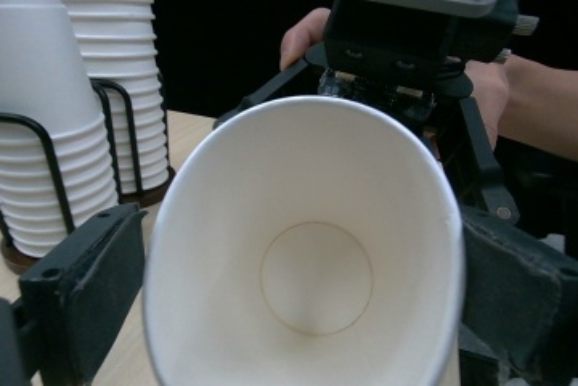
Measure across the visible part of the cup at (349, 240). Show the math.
True size ≈ 7.2 cm
Opposite edges: (152, 239), (461, 242)
Apparent size = √((461 − 152)² + (242 − 239)²) = 309 px
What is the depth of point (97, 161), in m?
0.267
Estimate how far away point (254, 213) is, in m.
0.115
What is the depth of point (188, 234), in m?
0.105
